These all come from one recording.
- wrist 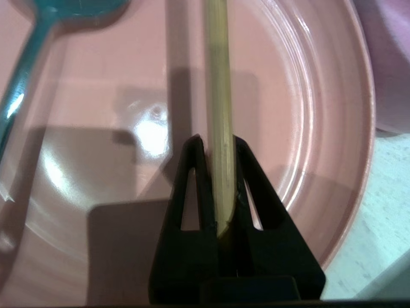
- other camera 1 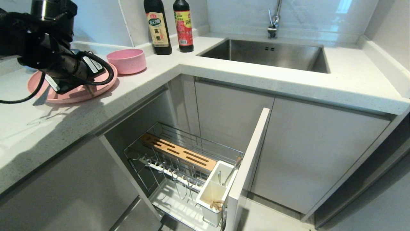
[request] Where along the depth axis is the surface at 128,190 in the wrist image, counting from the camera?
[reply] Approximately 13.2 centimeters.
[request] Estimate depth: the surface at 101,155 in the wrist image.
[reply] That's 13.1 centimeters.
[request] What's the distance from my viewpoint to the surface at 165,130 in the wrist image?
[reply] The surface at 165,130 in the wrist image sits about 13.7 centimeters away.
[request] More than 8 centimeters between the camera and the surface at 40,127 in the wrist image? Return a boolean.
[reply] True
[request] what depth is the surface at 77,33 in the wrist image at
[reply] Depth: 13.1 centimeters.
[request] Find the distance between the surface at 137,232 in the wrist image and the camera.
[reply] I'd estimate 12.9 centimeters.
